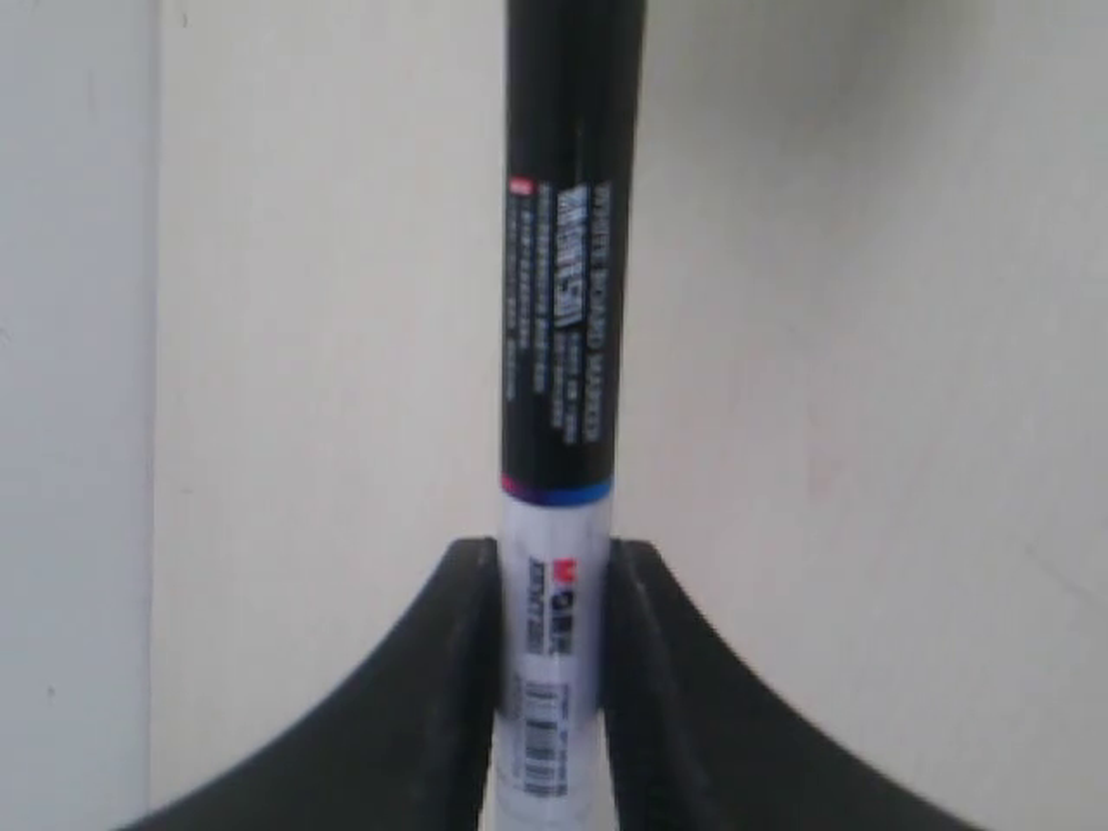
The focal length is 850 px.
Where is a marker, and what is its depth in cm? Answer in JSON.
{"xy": [575, 51], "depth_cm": 8.5}
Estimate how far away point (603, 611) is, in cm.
10.9
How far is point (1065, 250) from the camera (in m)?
0.12
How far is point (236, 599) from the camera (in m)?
0.27
